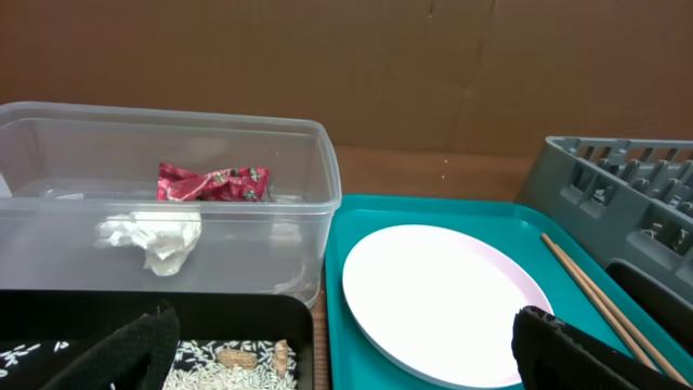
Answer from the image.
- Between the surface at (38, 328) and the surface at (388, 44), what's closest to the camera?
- The surface at (38, 328).
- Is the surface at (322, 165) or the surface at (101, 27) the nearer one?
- The surface at (322, 165).
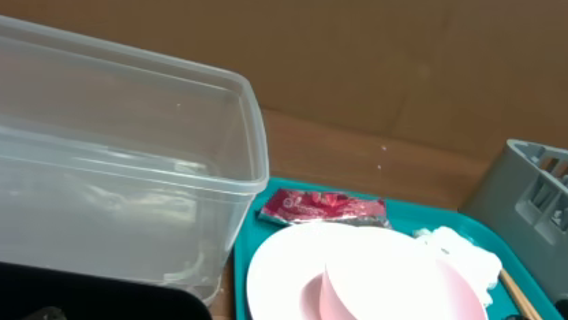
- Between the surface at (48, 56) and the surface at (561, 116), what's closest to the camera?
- The surface at (48, 56).
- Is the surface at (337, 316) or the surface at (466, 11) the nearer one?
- The surface at (337, 316).
